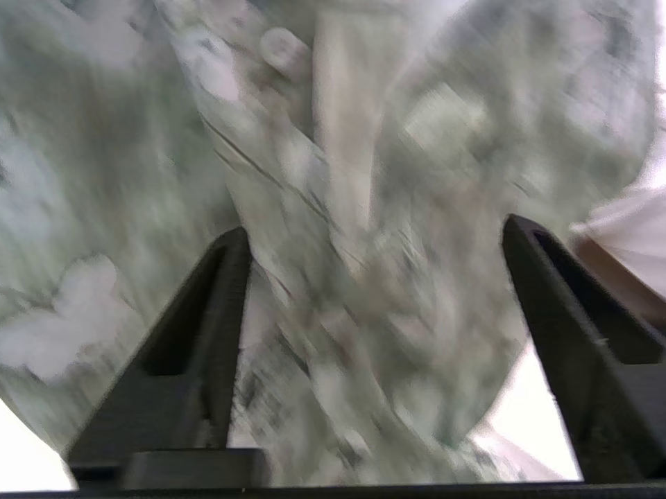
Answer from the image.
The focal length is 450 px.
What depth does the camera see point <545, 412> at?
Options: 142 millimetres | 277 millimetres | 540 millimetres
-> 540 millimetres
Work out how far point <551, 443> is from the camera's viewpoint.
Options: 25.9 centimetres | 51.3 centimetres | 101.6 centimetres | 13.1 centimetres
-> 51.3 centimetres
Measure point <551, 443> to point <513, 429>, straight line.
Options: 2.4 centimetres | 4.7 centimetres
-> 4.7 centimetres
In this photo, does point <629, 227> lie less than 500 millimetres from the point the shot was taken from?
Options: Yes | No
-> No
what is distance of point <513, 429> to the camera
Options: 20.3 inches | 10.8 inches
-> 20.3 inches
